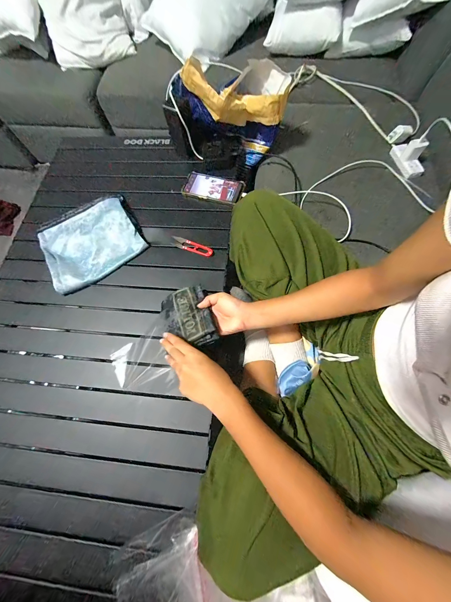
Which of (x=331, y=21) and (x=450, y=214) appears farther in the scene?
(x=331, y=21)

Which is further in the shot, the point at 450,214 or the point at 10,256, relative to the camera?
the point at 10,256

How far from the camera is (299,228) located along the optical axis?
1.373 feet

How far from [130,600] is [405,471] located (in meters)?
0.444

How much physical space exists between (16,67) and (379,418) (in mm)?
1865

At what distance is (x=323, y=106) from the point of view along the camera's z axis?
79.6cm

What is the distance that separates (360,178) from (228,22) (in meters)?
0.824

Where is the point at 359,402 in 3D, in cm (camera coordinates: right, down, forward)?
(22.1, 16.7, 37.1)

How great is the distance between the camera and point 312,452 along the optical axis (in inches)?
13.41

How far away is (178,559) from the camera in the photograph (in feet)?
1.147

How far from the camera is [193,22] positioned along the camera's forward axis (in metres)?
0.833

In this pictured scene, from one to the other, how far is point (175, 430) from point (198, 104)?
0.807m

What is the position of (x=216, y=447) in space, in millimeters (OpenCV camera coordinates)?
(-15, 235, 361)

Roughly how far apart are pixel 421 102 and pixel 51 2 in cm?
144.5

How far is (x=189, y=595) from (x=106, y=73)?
5.199 feet

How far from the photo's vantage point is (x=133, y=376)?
0.468 metres

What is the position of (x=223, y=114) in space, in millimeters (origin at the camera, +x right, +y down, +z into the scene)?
(-4, -489, 588)

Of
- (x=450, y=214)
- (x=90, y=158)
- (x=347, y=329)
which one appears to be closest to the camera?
(x=450, y=214)

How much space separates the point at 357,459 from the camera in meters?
0.346

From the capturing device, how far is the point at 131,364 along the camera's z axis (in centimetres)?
48.3

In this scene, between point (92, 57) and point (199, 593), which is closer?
point (199, 593)

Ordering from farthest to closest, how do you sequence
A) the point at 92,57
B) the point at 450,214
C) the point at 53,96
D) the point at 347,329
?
the point at 53,96, the point at 92,57, the point at 347,329, the point at 450,214

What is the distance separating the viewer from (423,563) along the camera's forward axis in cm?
20.3
